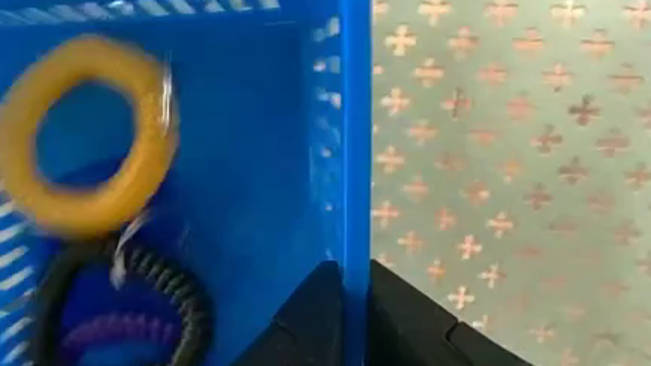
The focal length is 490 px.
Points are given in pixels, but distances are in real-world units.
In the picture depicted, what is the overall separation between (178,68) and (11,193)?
64 millimetres

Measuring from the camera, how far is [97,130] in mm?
163

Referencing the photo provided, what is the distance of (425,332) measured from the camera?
0.071 meters

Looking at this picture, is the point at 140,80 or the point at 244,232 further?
the point at 244,232

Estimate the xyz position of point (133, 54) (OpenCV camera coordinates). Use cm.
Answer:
(-5.8, -3.8, 14.4)

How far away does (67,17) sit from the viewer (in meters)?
0.142

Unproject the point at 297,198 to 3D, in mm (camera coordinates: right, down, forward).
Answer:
(-9, 5, 159)

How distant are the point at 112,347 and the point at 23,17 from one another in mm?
107

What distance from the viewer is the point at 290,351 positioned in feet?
0.210

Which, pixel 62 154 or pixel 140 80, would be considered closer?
pixel 140 80

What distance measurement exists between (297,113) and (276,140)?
1.1 cm

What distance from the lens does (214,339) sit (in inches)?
6.36

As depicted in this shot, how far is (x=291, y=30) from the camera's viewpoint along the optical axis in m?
0.151

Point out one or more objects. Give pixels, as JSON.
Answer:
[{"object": "orange ring", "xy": [85, 134]}, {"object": "black coil ring", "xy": [128, 312]}]

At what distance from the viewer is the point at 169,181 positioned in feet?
0.527

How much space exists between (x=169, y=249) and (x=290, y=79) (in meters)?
0.069

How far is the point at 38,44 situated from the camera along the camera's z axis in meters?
0.150
